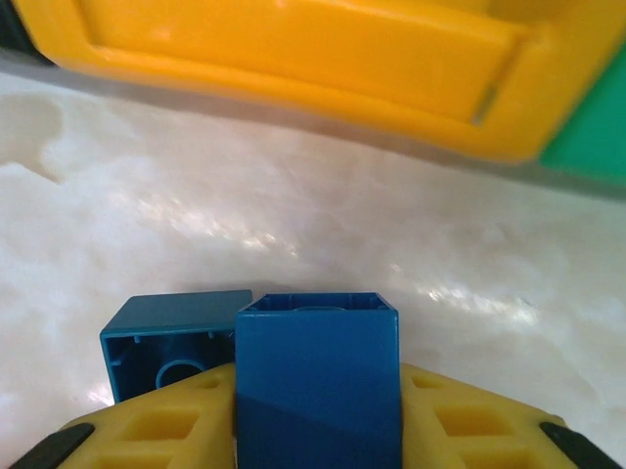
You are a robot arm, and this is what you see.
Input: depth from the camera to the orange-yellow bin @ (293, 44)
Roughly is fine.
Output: Along the camera's viewing axis, the orange-yellow bin @ (293, 44) is 81 mm out.
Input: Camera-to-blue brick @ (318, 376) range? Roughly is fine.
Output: The depth of the blue brick @ (318, 376) is 77 mm.
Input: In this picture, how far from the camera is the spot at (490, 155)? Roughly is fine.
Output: Measured from the camera, the spot at (490, 155) is 89 mm away.
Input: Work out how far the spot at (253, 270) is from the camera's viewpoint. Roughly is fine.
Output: Seen from the camera, the spot at (253, 270) lies at a depth of 121 mm.
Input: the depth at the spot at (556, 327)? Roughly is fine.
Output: The camera sees the spot at (556, 327) at a depth of 115 mm.
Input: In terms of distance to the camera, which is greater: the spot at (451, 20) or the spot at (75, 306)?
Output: Between the spot at (451, 20) and the spot at (75, 306), the more distant from the lens is the spot at (75, 306).
